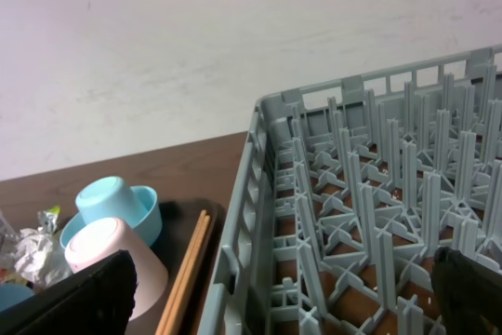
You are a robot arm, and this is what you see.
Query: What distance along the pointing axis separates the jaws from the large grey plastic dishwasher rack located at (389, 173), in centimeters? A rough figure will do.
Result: 27 centimeters or so.
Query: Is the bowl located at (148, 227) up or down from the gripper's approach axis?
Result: In the gripper frame, pointing straight at the bowl located at (148, 227) requires the gripper to move down.
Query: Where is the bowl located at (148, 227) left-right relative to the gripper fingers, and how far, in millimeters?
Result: My estimate is 153 millimeters to the left.
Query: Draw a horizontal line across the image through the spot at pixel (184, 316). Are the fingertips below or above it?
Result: The fingertips appear above the spot at pixel (184, 316) in the image.
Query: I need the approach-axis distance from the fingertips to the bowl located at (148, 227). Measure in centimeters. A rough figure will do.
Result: The bowl located at (148, 227): 22 centimeters.
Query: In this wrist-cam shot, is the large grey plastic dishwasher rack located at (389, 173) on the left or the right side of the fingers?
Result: That's right.
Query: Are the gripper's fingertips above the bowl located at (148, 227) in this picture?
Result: No.
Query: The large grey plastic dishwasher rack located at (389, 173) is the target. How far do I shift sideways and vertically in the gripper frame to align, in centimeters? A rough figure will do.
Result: Go 14 centimeters to the right and 9 centimeters down.
